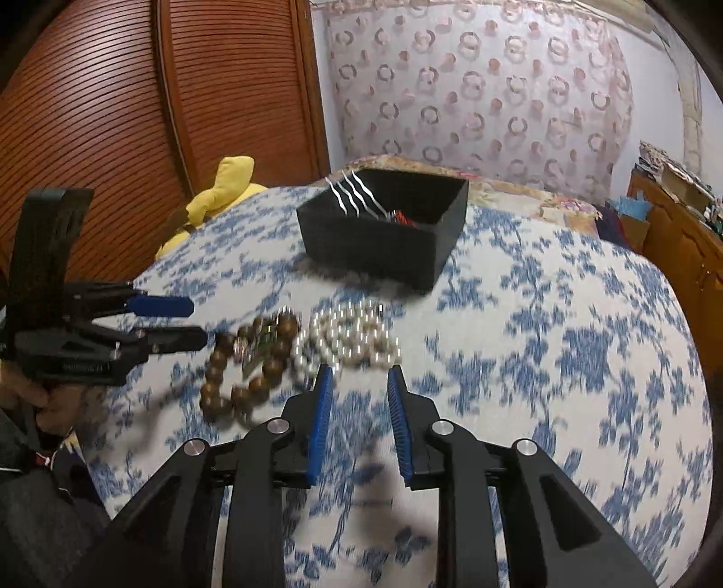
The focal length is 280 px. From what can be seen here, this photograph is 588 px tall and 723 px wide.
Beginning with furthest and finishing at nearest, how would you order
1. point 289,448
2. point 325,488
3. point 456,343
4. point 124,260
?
point 124,260 → point 456,343 → point 325,488 → point 289,448

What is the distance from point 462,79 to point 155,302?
2155mm

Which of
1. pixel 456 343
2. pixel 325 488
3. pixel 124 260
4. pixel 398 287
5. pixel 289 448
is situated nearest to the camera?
pixel 289 448

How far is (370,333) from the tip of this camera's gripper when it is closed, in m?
0.062

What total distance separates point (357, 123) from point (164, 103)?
1740 millimetres

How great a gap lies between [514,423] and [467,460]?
0.096 meters

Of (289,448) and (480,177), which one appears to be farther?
(480,177)

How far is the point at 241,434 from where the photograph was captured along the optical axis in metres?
0.146

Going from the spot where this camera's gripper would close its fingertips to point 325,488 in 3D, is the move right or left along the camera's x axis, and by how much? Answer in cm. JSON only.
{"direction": "left", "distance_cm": 1.9}

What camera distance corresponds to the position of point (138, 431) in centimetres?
14.3

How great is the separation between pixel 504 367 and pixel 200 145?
1032 mm

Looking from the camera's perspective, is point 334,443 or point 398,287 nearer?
point 334,443

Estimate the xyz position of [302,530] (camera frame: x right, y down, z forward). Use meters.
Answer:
(-0.029, 0.113, 0.104)

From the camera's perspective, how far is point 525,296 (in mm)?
204

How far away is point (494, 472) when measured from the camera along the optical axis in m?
0.063

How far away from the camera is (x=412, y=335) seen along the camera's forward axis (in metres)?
0.191

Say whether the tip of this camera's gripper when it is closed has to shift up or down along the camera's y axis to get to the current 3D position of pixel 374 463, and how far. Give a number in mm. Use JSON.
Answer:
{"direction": "down", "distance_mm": 47}

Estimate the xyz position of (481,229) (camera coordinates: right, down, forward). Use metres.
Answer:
(0.137, -0.085, 0.287)

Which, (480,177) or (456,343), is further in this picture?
(480,177)

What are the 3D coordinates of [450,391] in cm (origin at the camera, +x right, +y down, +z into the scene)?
(5.4, 5.2, 15.6)

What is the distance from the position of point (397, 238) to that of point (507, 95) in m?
2.019

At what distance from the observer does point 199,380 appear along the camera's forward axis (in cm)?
17.8

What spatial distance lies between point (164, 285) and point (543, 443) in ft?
1.300

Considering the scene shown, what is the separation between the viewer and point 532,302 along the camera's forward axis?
0.199 meters

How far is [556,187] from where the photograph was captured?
1.536 metres

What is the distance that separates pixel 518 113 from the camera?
4.439 feet

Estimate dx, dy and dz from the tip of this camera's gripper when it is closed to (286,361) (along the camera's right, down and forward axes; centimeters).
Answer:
(-4.9, 0.0, 4.7)
